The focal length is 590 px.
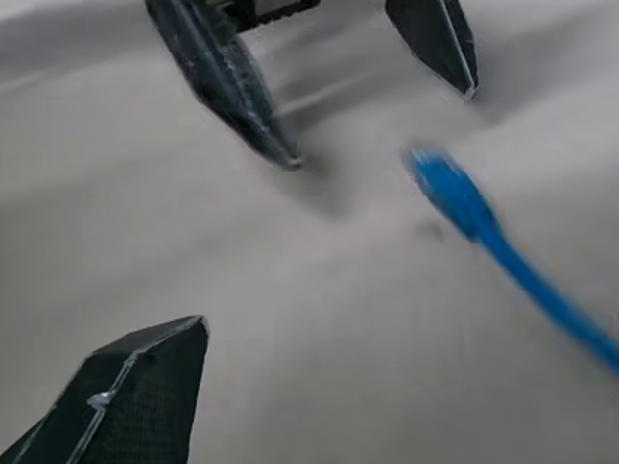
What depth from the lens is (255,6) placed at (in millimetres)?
211

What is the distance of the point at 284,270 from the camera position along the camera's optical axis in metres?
0.161

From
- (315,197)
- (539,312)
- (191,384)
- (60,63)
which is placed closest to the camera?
(191,384)

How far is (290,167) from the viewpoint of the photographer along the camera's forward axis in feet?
0.551

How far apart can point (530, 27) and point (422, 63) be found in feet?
0.136

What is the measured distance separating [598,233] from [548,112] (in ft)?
0.170

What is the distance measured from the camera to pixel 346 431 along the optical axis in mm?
123

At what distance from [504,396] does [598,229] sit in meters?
0.054

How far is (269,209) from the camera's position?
0.179 meters

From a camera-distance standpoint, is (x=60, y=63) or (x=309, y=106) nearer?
(x=309, y=106)

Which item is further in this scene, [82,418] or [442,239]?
[442,239]

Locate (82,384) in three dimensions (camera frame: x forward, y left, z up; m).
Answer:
(0.072, 0.027, -0.018)

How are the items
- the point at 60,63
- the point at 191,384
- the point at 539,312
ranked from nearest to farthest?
1. the point at 191,384
2. the point at 539,312
3. the point at 60,63

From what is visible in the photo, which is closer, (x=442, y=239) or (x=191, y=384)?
(x=191, y=384)

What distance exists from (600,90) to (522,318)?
0.090 m

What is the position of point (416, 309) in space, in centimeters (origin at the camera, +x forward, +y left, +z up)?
(14.3, -2.7, -1.9)

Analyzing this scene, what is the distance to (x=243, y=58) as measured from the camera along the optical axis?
0.178 m

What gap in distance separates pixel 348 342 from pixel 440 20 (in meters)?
0.113

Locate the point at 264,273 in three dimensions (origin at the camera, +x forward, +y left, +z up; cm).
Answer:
(16.1, 1.2, -1.2)

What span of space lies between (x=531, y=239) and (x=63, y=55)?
23.8 cm

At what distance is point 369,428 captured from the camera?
123 millimetres

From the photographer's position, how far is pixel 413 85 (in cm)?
20.5

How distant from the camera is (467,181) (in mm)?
165
